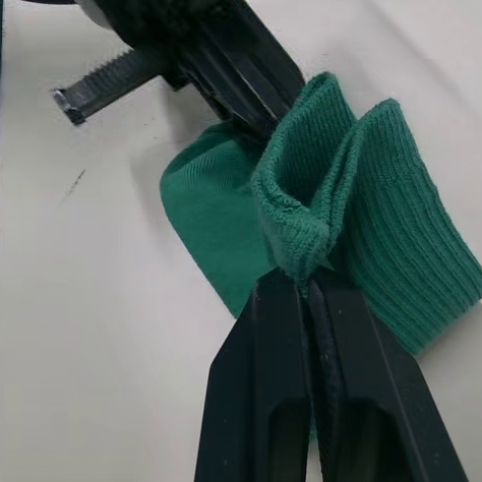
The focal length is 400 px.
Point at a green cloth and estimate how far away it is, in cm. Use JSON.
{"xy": [339, 192], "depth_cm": 9.9}
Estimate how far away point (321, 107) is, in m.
0.12
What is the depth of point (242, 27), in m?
0.14
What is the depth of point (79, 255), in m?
0.17
